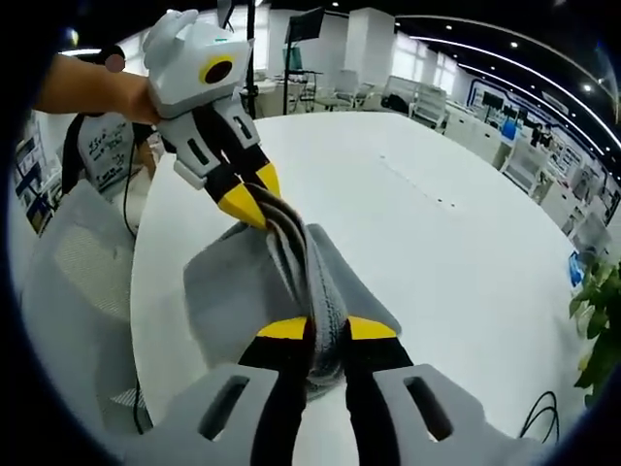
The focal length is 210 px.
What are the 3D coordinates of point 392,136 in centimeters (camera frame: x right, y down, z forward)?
(26.9, -33.9, 67.5)

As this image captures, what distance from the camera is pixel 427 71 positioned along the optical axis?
150.72 inches

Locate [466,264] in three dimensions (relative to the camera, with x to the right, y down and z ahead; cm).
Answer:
(24.3, 6.1, 27.4)

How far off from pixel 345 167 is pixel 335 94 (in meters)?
3.244

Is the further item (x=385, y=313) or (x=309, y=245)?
(x=385, y=313)

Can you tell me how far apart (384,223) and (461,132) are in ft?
8.871

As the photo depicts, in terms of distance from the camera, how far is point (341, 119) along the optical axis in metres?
0.780

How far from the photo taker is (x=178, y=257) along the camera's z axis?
0.255 meters

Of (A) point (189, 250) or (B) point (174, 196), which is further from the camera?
(B) point (174, 196)

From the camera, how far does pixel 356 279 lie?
0.211m

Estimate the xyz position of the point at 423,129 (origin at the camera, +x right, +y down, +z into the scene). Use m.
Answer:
(0.519, -0.491, 0.848)

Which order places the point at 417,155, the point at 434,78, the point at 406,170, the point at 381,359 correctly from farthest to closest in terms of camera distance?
the point at 434,78, the point at 417,155, the point at 406,170, the point at 381,359

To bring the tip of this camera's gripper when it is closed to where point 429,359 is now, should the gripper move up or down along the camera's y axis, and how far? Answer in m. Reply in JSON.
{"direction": "down", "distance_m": 0.096}

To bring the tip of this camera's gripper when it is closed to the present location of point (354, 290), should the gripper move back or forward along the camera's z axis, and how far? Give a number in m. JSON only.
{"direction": "forward", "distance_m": 0.071}

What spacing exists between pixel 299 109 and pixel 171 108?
279.0 centimetres

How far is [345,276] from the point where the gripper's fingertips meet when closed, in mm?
86

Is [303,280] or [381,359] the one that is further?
[303,280]

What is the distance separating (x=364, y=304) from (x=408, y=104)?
119.55 inches

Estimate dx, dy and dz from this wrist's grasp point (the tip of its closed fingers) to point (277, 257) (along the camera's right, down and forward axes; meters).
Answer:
(-0.044, -0.032, 0.027)

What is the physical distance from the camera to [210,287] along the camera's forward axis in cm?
21.0

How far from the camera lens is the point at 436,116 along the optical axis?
2199mm

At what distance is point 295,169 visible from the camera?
1.451 ft

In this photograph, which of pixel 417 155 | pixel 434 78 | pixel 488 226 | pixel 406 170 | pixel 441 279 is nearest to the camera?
pixel 441 279

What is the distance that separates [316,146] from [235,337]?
51.0 cm

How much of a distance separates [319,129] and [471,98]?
22.984 feet

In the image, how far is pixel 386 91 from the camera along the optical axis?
2.469 meters

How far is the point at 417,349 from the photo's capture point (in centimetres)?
18.5
